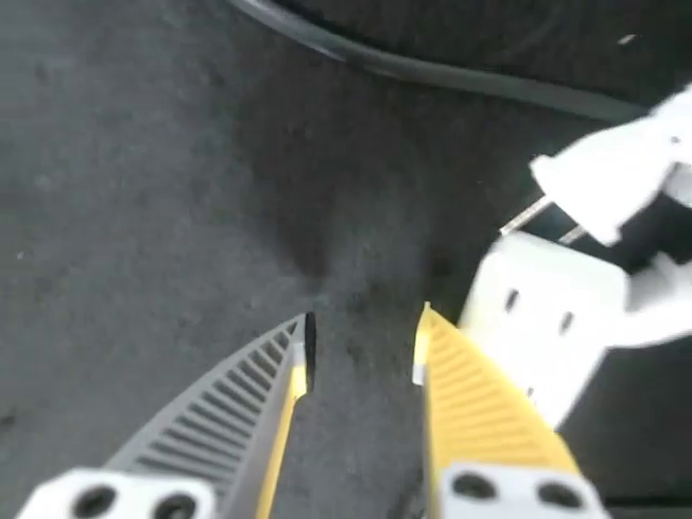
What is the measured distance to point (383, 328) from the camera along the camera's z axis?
14.0 cm

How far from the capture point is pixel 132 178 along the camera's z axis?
0.123 metres

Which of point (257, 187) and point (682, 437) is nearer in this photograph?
point (257, 187)

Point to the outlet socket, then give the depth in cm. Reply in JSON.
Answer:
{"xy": [542, 323], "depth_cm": 11.3}

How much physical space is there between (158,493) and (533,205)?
103mm

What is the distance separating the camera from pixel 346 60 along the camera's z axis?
0.360 feet

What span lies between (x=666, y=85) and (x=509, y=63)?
3.6cm

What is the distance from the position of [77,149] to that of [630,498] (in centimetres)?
20.2

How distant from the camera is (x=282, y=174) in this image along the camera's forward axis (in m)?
0.122

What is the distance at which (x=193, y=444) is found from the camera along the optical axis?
0.277 ft

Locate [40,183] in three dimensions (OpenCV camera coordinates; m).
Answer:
(-0.074, -0.018, 0.124)

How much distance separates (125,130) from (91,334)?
0.062 metres

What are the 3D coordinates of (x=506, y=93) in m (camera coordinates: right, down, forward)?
(0.039, -0.036, 0.112)

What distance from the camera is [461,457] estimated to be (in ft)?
0.273

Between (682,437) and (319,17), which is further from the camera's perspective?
(682,437)

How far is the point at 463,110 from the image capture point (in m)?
0.114

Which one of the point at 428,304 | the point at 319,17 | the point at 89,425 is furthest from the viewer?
the point at 89,425

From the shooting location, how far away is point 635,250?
12.8cm
